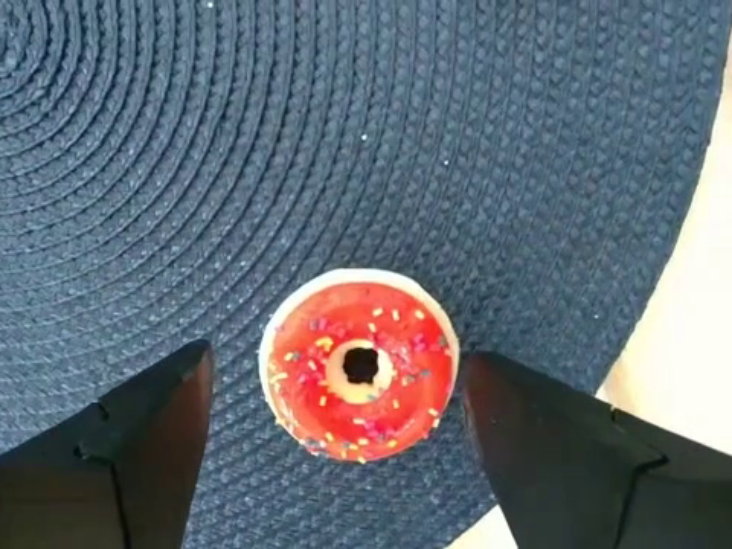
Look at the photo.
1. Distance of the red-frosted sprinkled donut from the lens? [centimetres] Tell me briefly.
Roughly 12.8cm.
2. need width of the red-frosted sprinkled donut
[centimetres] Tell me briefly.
The red-frosted sprinkled donut: about 4.9cm.
